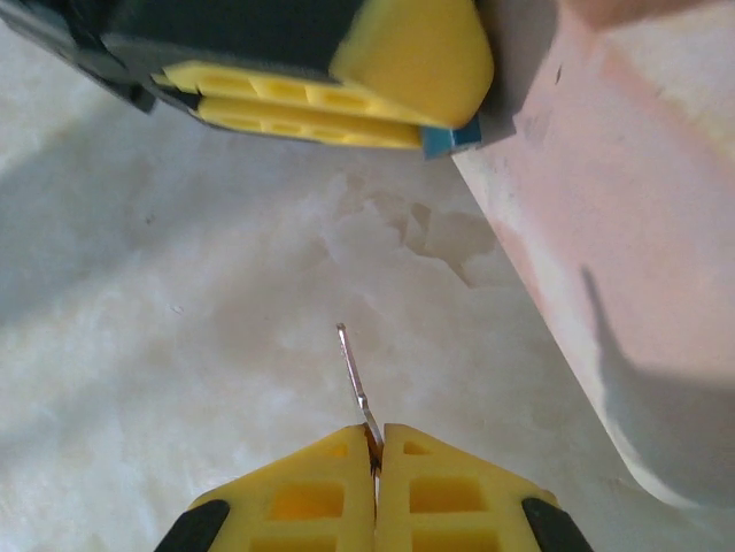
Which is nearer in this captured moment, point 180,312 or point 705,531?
point 705,531

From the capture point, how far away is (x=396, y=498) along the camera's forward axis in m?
0.065

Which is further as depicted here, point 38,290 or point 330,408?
point 38,290

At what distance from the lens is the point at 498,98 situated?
0.111 metres

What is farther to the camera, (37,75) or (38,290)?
(37,75)

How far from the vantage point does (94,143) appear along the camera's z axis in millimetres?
272

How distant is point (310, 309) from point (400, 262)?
0.043 m

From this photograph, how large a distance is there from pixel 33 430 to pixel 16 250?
109 millimetres

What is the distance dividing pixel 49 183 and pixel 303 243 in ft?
0.587

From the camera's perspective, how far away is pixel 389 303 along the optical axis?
0.608 ft

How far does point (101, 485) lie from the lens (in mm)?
188

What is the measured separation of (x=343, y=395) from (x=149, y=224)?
0.142m

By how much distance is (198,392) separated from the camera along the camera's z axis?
7.59 inches

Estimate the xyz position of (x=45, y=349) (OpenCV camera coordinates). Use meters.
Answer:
(-0.161, 0.034, 0.223)

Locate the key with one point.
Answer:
[354, 377]

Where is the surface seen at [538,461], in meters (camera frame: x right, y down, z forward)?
(0.057, 0.061, 0.151)

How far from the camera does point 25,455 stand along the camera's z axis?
203 millimetres

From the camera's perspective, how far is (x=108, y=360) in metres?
0.211
